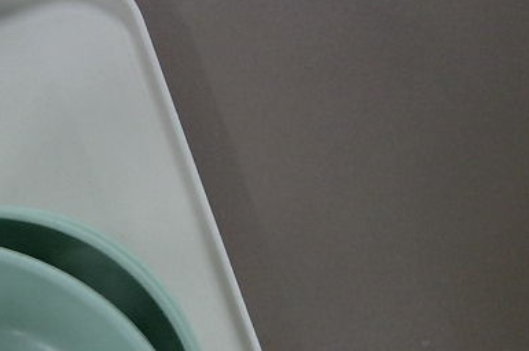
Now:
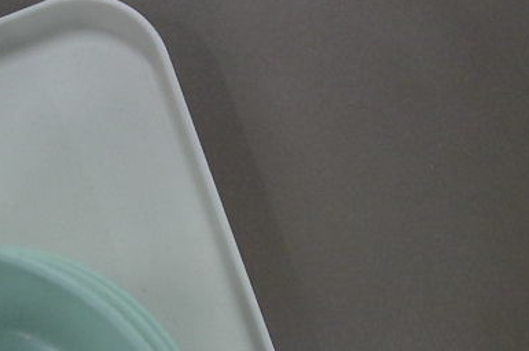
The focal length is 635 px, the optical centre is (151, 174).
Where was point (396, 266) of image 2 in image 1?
[348, 213]
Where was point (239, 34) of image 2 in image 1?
[209, 3]
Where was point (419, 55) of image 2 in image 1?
[371, 23]
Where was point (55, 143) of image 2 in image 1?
[40, 102]
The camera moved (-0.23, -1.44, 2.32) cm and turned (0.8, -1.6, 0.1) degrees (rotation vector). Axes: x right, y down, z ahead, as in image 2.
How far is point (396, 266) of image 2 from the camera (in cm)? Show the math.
Same point in image 1: (348, 213)
Lens distortion: small
Corrected for the turn = (348, 213) rotated by (-0.8, 1.6, -0.1) degrees = (368, 222)
Disparity in y = 222 - 266 = -44 px
Pixels from centre = 222 - 174 = 48 px
Depth = (focal length * move down - pixels from centre * move ahead) / disparity = (635 * (-1.44) - 48 * 2.32) / (-44) = (-914.4 - 111.36) / (-44) = -1025.76 / (-44) = 23.3 cm
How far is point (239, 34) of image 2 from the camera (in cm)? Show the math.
Same point in image 1: (209, 3)
Lens distortion: small
Corrected for the turn = (209, 3) rotated by (-0.8, 1.6, -0.1) degrees = (226, 12)
Disparity in y = 12 - 34 = -22 px
Pixels from centre = 12 - 174 = -162 px
Depth = (focal length * move down - pixels from centre * move ahead) / disparity = (635 * (-1.44) - (-162) * 2.32) / (-22) = (-914.4 - (-375.84)) / (-22) = -538.56 / (-22) = 24.5 cm
